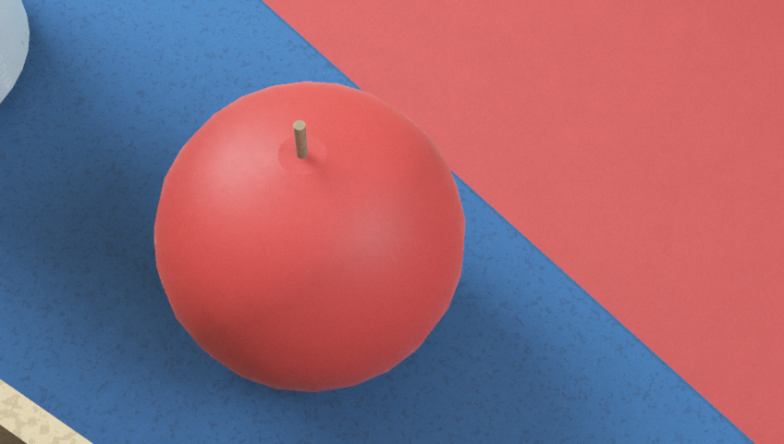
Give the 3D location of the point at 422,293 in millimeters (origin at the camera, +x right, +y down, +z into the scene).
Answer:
(7, 15, 265)

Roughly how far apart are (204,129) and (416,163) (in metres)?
0.05

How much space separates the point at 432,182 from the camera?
0.879 ft

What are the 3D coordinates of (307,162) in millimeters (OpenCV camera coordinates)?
(-18, -12, 258)

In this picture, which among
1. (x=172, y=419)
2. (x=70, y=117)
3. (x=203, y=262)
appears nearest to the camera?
(x=203, y=262)

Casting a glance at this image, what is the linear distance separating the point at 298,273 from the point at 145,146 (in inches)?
4.17

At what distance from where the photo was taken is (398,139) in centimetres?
26.8

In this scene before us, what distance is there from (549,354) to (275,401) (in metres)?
0.07

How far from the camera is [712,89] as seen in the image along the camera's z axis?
1.47 metres

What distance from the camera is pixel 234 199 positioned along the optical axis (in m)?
0.26

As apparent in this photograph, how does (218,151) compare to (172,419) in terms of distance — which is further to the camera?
(172,419)

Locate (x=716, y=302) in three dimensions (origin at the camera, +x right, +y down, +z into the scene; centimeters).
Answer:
(34.6, 8.5, 131.8)

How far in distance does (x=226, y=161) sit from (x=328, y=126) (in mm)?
23

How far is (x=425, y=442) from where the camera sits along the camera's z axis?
0.29 metres

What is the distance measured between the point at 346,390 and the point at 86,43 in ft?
0.44

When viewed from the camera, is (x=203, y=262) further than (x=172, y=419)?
No

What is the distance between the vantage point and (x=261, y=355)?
0.26 meters

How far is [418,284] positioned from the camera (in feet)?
0.86

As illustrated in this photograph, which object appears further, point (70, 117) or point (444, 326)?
point (70, 117)

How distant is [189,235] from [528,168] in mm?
1167

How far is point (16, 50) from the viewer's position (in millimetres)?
342

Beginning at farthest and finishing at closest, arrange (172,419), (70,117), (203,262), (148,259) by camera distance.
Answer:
(70,117)
(148,259)
(172,419)
(203,262)

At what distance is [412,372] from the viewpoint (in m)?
0.30
